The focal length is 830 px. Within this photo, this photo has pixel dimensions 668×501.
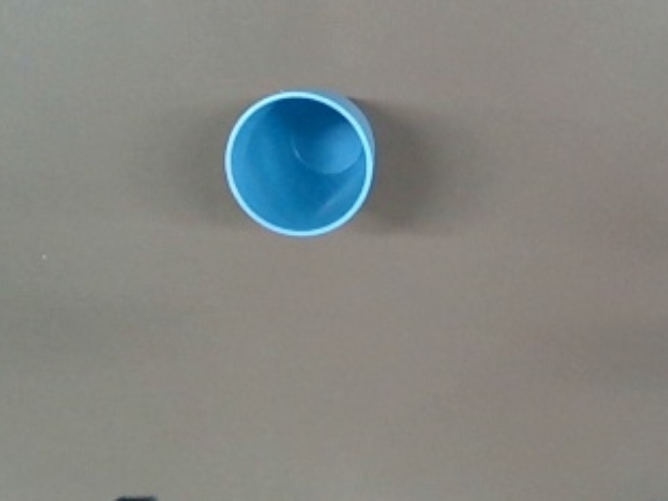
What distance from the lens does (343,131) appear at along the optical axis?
54.3 centimetres

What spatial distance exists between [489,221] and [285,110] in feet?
0.50

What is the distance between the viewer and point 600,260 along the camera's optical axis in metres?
0.55

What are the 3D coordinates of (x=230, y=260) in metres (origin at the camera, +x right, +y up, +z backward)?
(-0.069, -0.006, -0.585)

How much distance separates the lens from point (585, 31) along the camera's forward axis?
50.8 cm

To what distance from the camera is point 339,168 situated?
0.55m

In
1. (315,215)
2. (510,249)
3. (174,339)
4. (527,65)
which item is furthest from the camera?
(174,339)

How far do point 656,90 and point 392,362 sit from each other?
25.9 centimetres

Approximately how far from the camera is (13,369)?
2.070 feet

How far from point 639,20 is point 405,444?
0.34m

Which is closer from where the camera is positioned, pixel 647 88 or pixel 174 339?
pixel 647 88

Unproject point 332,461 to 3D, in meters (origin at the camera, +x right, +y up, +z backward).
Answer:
(0.001, -0.154, -0.619)

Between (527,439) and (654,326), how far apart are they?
0.406 ft

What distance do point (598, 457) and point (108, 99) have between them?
0.42 metres

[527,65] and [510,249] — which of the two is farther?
[510,249]

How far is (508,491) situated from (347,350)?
0.529 ft

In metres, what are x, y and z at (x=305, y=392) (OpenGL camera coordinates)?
(-0.019, -0.101, -0.606)

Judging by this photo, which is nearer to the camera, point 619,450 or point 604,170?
point 604,170

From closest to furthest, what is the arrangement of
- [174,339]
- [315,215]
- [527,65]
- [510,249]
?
1. [315,215]
2. [527,65]
3. [510,249]
4. [174,339]

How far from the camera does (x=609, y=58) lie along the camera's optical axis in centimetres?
51.0

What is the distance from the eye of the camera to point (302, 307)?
23.14 inches

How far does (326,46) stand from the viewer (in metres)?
0.54

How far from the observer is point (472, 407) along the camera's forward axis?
592 millimetres
